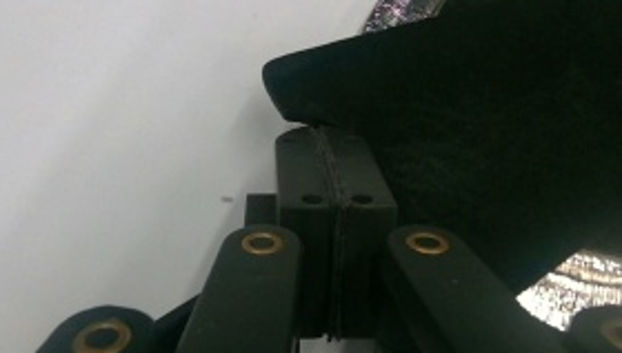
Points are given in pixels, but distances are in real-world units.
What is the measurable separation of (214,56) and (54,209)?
0.056m

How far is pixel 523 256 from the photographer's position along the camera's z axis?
95 millimetres

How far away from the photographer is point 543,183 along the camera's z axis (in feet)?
0.331

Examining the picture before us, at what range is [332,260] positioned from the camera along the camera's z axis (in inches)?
3.18

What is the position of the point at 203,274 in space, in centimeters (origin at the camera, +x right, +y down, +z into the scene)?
(-2.4, 2.2, 10.5)

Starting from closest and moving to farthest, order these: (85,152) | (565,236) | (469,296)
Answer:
(469,296), (565,236), (85,152)

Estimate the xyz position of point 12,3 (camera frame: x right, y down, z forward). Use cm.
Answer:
(-8.7, -5.1, 13.7)

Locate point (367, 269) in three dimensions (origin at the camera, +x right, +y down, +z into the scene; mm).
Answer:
(9, 15, 80)

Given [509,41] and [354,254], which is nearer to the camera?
[354,254]

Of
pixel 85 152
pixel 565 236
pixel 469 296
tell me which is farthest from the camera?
pixel 85 152

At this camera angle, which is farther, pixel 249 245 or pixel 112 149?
pixel 112 149

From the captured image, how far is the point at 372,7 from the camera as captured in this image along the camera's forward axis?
0.136 metres

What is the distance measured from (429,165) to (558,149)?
0.027m

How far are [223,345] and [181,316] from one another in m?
0.015

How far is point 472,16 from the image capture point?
11.6 centimetres

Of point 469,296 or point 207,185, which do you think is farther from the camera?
point 207,185

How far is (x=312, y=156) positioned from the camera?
0.313 feet

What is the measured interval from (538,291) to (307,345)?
4.6 centimetres

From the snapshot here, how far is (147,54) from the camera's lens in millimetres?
130

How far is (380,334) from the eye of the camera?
0.080m

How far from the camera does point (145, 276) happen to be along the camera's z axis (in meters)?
0.105

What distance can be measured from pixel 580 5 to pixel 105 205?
0.400 feet

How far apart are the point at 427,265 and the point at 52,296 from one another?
83 mm
